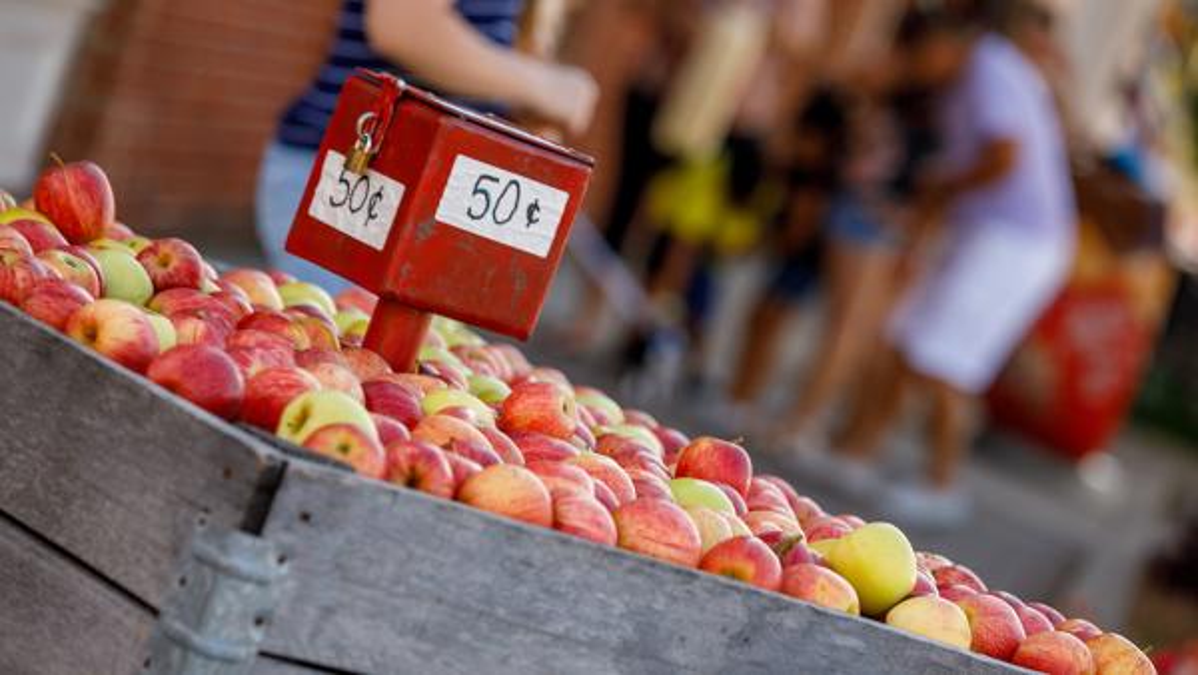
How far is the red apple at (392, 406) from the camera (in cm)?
312.1
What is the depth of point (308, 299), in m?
3.764
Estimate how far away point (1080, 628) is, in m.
3.466
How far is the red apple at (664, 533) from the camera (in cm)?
296.5
